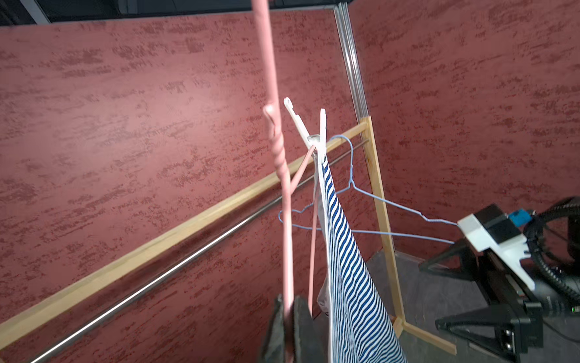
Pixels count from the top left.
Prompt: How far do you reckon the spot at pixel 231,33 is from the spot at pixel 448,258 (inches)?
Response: 25.9 inches

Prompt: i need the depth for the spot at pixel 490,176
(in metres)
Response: 0.648 metres

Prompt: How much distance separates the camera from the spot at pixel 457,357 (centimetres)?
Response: 55.6 centimetres

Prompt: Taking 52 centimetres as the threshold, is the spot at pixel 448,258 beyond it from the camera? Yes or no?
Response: no

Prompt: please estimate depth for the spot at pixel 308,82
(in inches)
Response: 28.8 inches

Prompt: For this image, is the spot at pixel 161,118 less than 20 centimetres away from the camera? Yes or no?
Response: no

